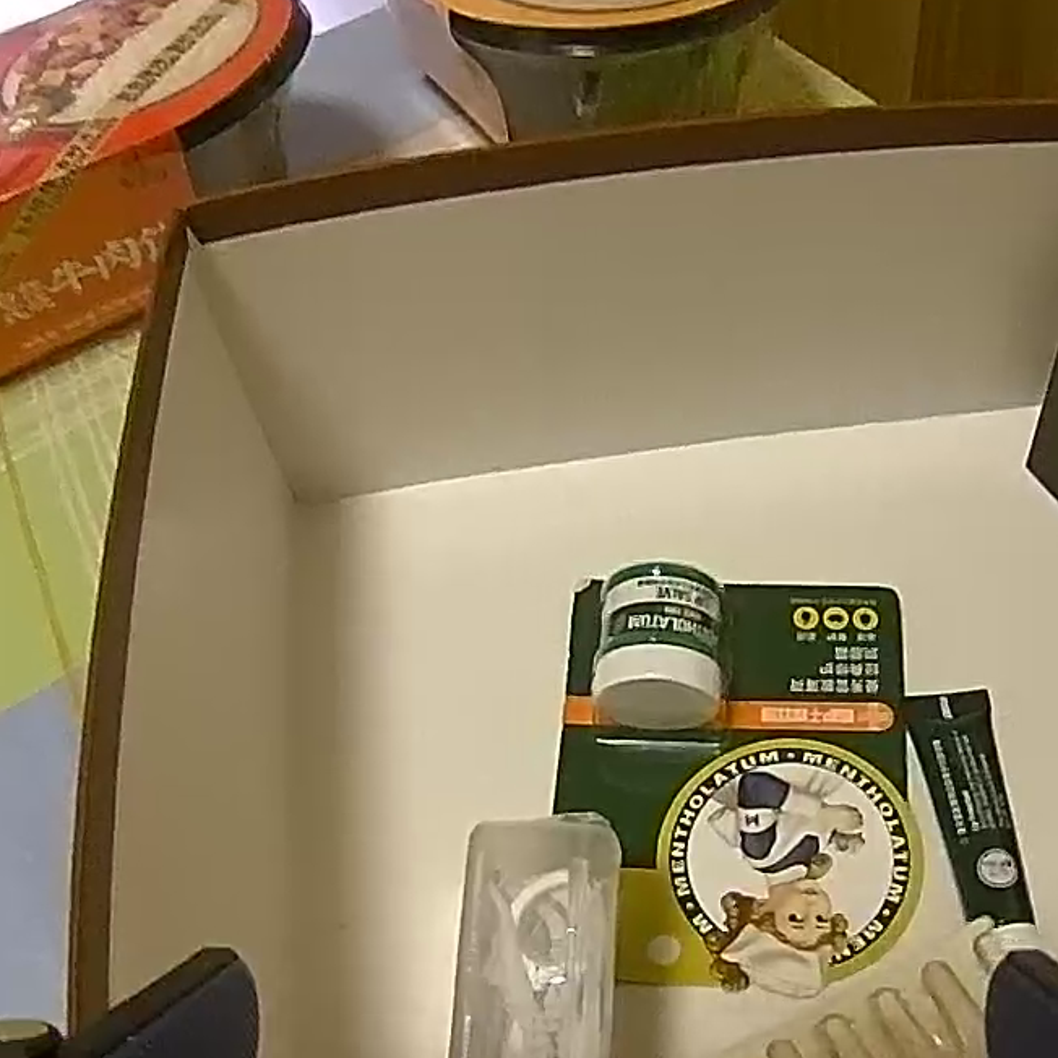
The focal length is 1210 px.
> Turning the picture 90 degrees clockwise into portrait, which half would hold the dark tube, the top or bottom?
bottom
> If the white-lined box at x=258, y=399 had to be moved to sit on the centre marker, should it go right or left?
right
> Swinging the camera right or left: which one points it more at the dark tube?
right
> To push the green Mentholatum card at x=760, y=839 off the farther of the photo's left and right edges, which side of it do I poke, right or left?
right
